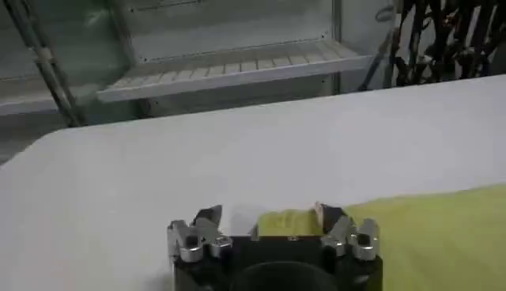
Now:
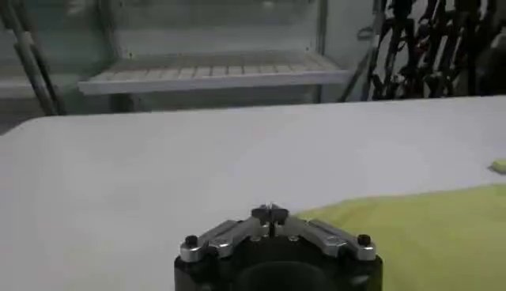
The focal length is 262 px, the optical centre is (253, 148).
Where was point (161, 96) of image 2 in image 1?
[178, 98]
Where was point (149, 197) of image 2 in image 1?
[160, 209]
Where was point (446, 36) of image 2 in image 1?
[479, 7]
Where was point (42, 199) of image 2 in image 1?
[55, 216]
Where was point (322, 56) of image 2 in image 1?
[340, 43]
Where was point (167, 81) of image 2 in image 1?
[181, 82]
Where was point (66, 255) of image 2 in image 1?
[75, 276]
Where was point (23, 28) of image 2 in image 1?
[41, 45]
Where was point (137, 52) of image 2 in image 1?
[152, 56]
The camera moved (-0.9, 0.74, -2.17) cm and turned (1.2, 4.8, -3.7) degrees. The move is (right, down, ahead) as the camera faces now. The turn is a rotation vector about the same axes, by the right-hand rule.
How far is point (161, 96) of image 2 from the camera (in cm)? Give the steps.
Same point in image 1: (178, 98)
Lens distortion: small
Corrected for the turn = (178, 98) rotated by (-1.2, -4.8, 3.7) degrees = (157, 97)
Shift in x = 157 − 161 = -4 px, too small to triangulate
Depth by eye ≈ 120.7 cm
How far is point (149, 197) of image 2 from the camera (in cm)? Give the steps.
Same point in image 1: (160, 209)
Lens distortion: small
Corrected for the turn = (160, 209) rotated by (-1.2, -4.8, 3.7) degrees = (130, 210)
Shift in x = 130 − 149 = -19 px
Pixels from centre = 130 − 253 = -123 px
Depth = (focal length × move right − pixels from centre × move ahead) ÷ shift = (262 × (-0.9) − (-123) × (-2.17)) ÷ (-19) = (-235.8 − 266.91) ÷ (-19) = -502.71 ÷ (-19) = 26.5 cm
